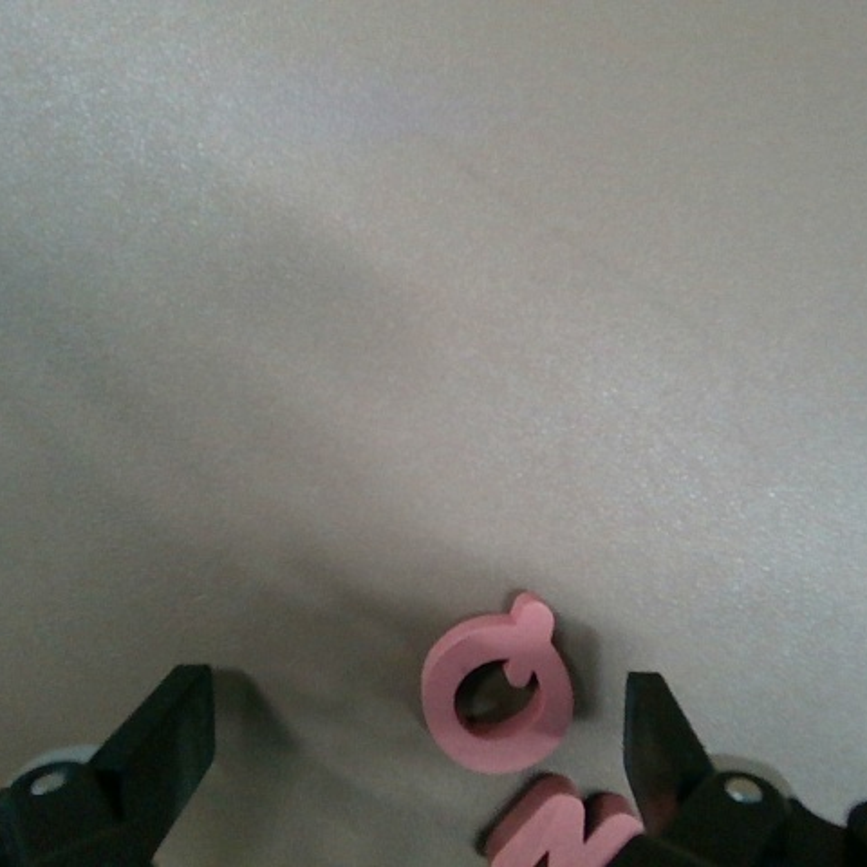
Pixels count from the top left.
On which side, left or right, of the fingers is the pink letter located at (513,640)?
right
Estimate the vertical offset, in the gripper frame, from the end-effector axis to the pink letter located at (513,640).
2.3 cm up
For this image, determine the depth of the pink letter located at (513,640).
about 14.4 cm
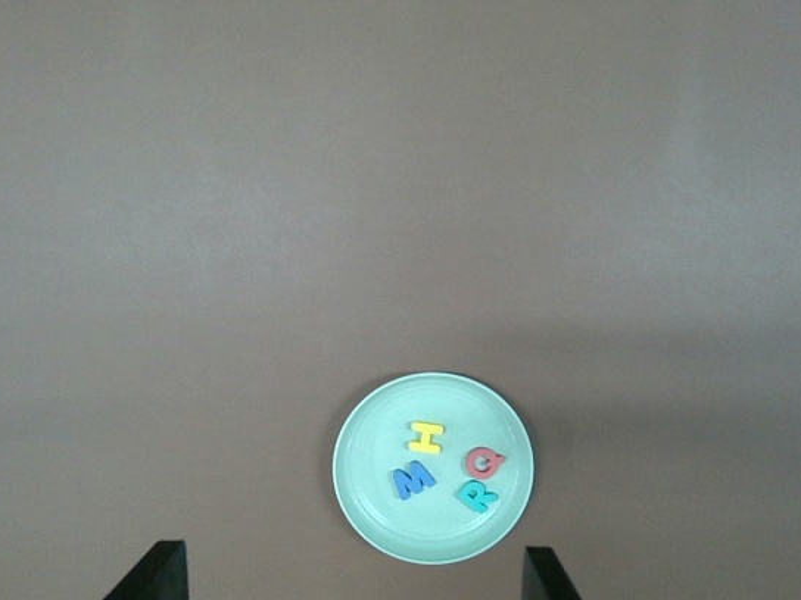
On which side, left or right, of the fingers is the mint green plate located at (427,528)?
right
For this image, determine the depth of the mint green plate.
about 59.5 cm
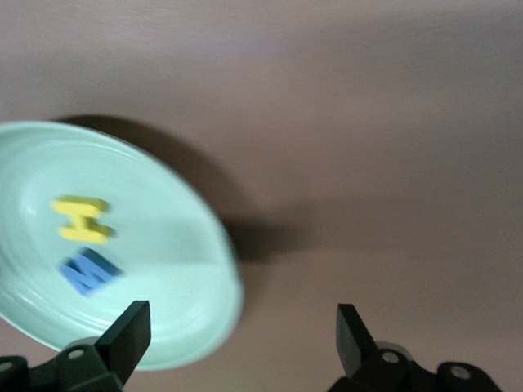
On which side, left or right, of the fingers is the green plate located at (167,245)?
left
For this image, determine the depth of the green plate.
about 21.7 cm
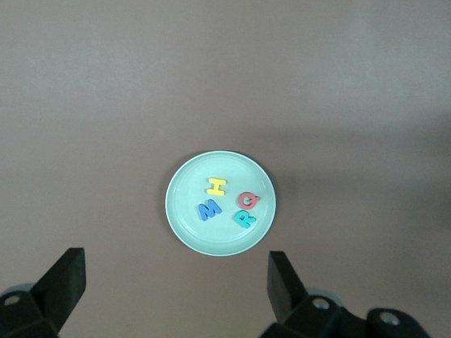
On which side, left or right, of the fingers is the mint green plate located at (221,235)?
right
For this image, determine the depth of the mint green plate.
about 59.1 cm
